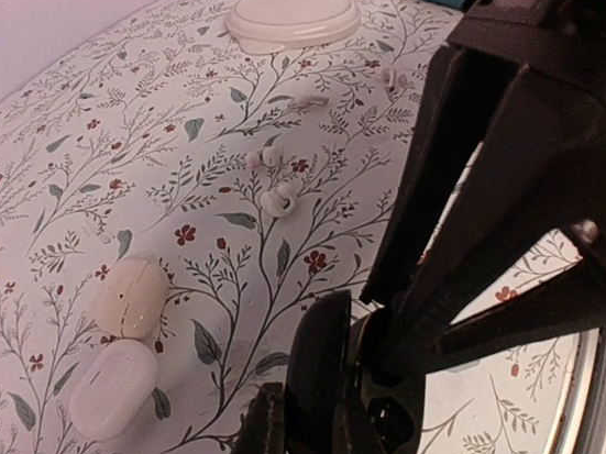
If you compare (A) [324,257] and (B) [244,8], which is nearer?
(A) [324,257]

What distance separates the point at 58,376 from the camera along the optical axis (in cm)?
19.9

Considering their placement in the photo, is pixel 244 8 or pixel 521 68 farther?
pixel 244 8

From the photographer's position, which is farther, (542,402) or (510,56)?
(542,402)

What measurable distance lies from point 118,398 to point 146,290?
6.8cm

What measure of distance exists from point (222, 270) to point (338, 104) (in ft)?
0.64

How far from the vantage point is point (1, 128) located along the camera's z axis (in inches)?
14.39

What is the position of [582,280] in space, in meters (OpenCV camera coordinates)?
(0.067, 0.014, 0.072)

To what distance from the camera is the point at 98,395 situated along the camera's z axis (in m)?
0.17

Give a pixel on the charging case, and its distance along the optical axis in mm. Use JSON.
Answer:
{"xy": [326, 373], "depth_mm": 88}

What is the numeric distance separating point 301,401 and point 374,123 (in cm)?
28.3

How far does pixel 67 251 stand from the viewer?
10.05 inches

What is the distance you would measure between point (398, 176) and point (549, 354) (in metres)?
0.17

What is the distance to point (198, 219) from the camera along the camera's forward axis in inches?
10.62

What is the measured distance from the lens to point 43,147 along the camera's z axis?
0.33 meters

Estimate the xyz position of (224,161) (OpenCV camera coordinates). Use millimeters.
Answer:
(-65, -54, 304)

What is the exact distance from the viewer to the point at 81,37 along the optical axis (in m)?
0.48

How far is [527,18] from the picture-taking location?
0.06 meters
